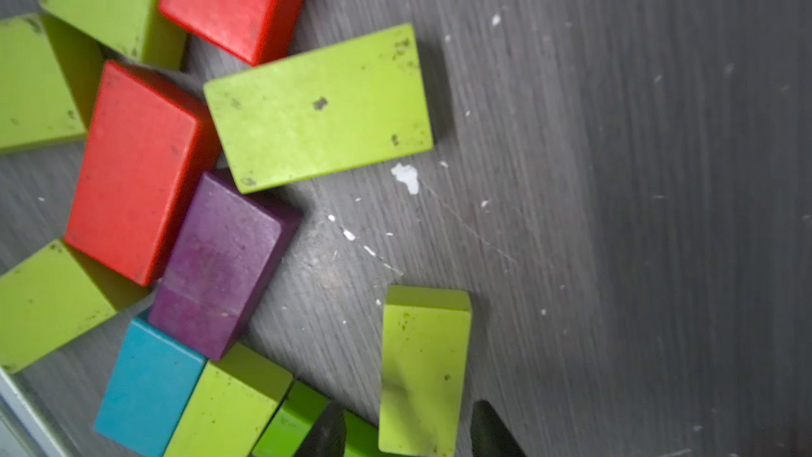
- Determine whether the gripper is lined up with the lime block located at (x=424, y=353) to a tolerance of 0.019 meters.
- Yes.
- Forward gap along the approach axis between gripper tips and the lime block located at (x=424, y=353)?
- ~0.017 meters.
